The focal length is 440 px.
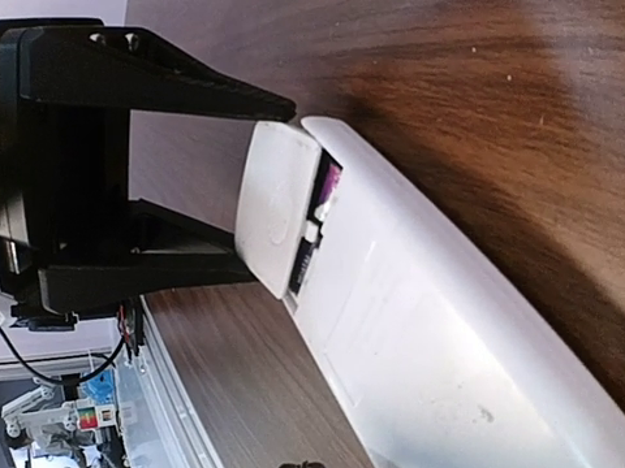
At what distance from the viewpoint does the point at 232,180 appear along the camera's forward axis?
0.207m

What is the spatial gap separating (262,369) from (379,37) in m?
0.144

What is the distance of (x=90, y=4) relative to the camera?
0.527 m

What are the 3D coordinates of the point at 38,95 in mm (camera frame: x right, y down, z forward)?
(-74, -39, 101)

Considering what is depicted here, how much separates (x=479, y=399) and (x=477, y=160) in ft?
0.162

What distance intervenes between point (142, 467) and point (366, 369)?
0.670 metres

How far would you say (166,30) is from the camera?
315 mm

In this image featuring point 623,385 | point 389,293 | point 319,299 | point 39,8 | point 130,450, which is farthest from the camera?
point 130,450

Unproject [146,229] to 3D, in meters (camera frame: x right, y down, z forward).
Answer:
(-0.066, -0.002, 0.167)

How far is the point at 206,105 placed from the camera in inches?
4.49

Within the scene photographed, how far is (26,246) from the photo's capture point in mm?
123

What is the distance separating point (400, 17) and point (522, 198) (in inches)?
2.29

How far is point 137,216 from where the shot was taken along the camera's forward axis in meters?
0.168

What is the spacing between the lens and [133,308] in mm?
439

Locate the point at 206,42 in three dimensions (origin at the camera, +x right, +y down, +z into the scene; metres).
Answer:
(-0.059, -0.110, 0.231)

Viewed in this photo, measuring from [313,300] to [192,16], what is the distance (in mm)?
225

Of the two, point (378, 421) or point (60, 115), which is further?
point (60, 115)

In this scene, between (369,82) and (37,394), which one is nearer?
(369,82)

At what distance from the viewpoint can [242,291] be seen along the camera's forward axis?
203 mm

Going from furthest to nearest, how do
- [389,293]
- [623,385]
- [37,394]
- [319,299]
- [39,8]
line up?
[37,394] > [39,8] > [319,299] > [389,293] > [623,385]

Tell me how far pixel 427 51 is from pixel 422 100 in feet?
0.041

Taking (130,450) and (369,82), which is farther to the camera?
(130,450)

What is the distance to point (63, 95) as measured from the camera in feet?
0.338
